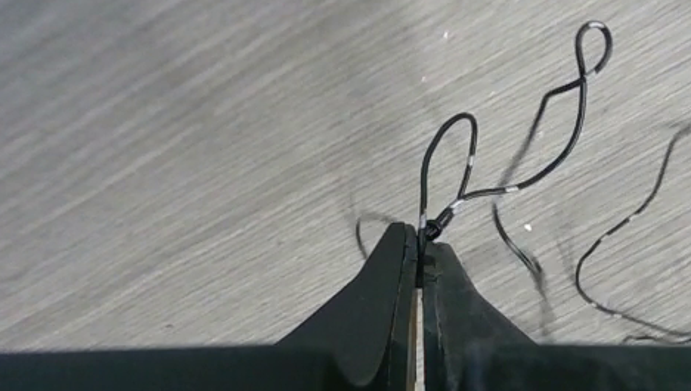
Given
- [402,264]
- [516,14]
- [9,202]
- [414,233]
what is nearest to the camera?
[402,264]

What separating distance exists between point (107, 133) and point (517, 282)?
154 millimetres

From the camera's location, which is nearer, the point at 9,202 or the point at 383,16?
the point at 383,16

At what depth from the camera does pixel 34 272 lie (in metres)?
0.24

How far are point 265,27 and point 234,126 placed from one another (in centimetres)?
3.4

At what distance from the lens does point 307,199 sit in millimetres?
226

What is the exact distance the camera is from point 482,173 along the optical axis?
0.731 ft

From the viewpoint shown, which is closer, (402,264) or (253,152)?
(402,264)

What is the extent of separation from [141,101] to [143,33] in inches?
0.85

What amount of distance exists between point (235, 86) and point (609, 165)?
134 millimetres

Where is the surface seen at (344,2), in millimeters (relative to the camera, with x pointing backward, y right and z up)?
(-199, 0, 61)

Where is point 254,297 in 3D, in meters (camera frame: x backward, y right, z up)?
(-0.241, -0.032, -0.037)

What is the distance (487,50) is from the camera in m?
0.20

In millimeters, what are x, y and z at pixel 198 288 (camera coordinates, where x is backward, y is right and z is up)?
(-239, -52, -33)

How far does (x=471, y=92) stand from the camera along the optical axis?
0.21m

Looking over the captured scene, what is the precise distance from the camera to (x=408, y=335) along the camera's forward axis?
3.50 inches

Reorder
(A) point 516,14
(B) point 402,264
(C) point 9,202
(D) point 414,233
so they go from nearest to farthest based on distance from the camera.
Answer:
1. (B) point 402,264
2. (D) point 414,233
3. (A) point 516,14
4. (C) point 9,202

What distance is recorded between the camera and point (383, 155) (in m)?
0.22

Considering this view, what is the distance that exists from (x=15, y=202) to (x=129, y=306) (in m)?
0.05

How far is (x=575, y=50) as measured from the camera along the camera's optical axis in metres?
0.20

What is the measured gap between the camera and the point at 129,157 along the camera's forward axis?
0.719 ft

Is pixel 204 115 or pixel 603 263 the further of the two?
pixel 603 263

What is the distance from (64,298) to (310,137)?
0.345 ft
